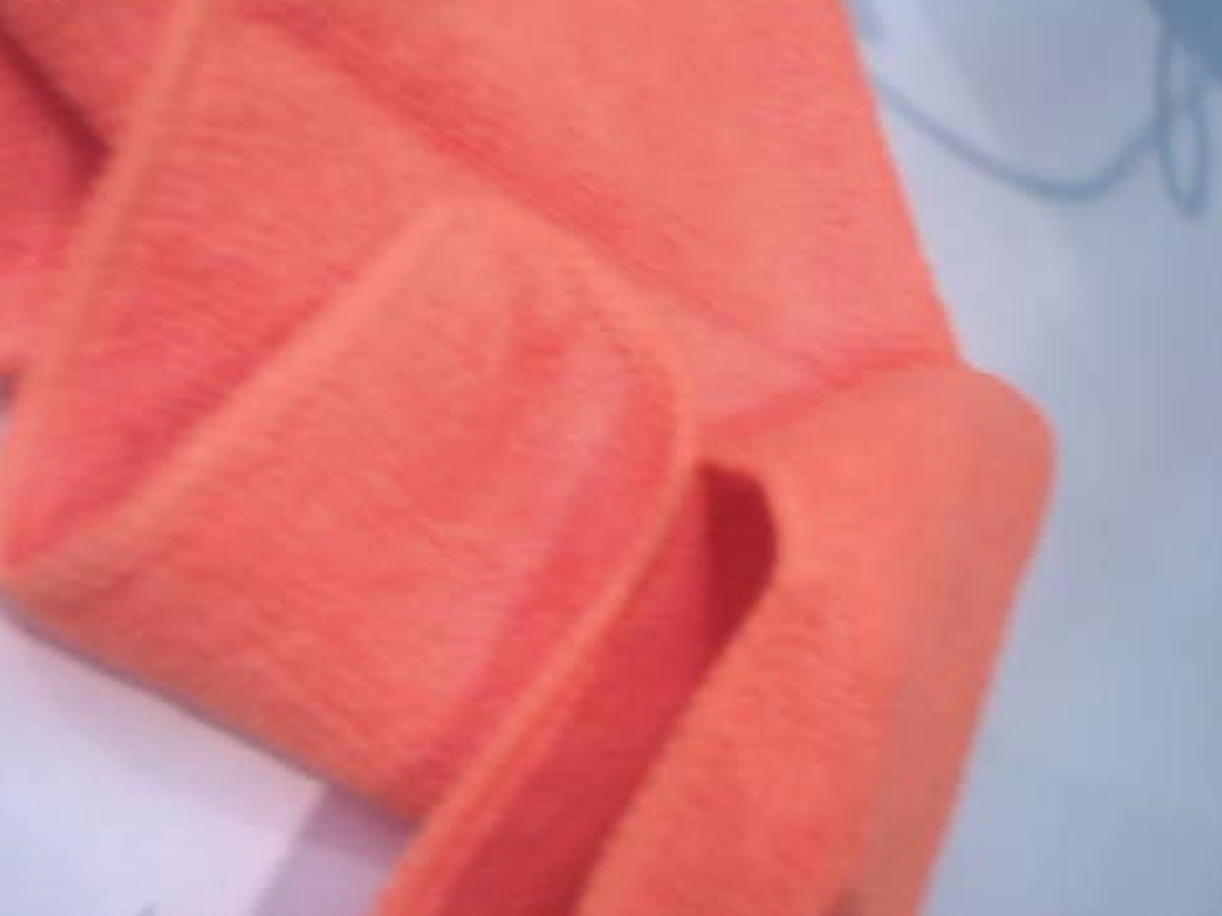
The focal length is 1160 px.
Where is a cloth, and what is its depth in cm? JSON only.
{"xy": [500, 425], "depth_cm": 13.8}
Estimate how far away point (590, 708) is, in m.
0.144
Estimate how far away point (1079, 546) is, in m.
0.262
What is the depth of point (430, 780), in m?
0.134
